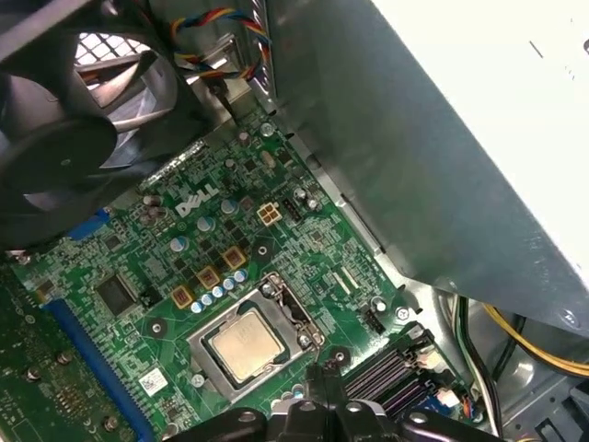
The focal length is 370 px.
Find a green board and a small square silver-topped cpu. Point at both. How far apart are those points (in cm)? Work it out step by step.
Green board: at (324, 261), depth ≈ 21.1 cm
Small square silver-topped cpu: at (246, 345), depth ≈ 20.3 cm
Gap in the image plane ≈ 6.4 cm
Depth gap = 21.1 - 20.3 = 0.8 cm
Total distance = √(gap in the image plane² + depth gap²) = √(6.4² + 0.8²) = 6.4 cm
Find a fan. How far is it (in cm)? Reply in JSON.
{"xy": [78, 145], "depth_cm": 11.1}
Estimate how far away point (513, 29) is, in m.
0.072
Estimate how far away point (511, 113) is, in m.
0.072
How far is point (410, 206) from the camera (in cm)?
13.0
